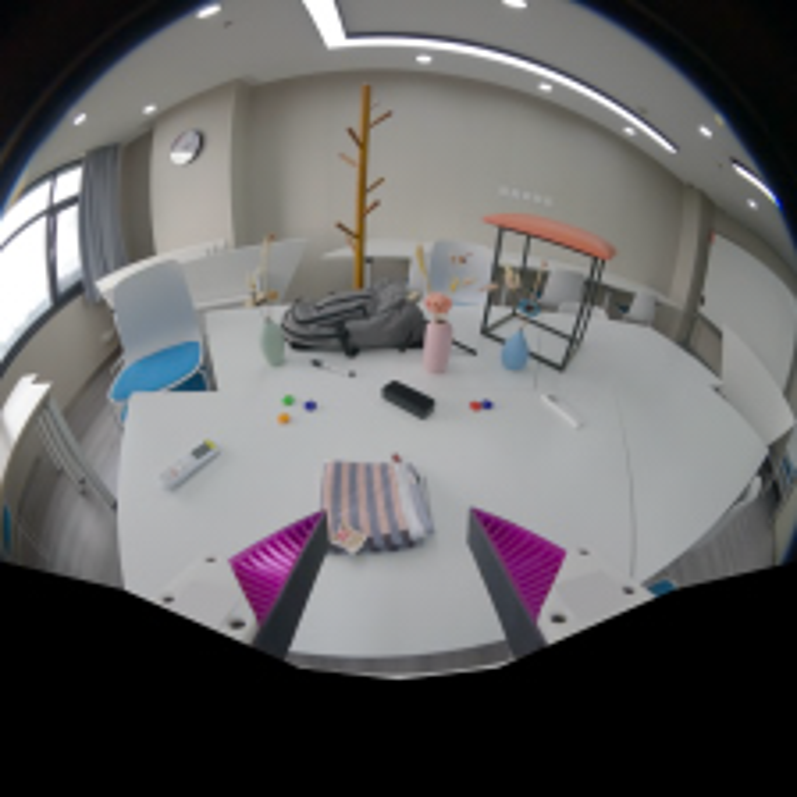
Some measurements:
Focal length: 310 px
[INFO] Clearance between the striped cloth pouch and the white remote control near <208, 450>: 10.0 in
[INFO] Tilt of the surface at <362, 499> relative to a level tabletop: 1 deg
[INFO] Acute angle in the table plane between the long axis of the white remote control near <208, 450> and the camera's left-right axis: 60 deg
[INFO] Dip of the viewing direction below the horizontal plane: 37 deg
